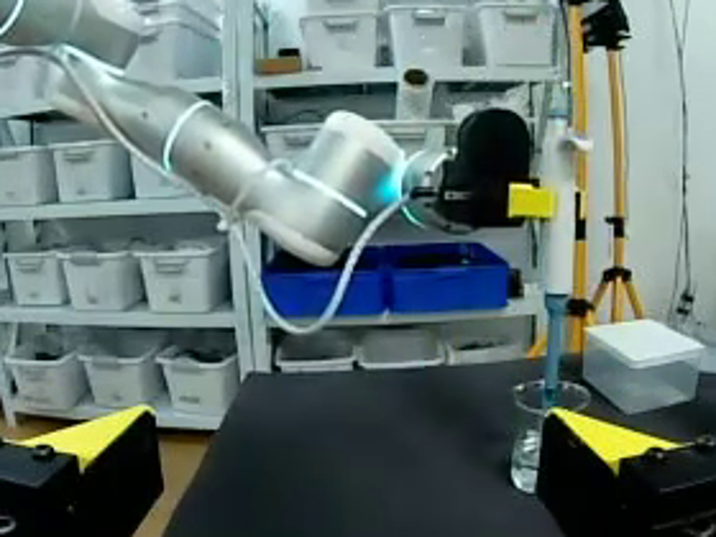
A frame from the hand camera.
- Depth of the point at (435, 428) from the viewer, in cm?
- 54.4cm.
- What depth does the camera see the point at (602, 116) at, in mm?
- 2218mm.
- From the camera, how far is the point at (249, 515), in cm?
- 39.9cm.
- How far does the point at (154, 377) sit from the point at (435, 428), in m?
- 1.786m.
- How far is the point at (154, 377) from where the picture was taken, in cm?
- 205.9cm.
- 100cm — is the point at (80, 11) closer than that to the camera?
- Yes.
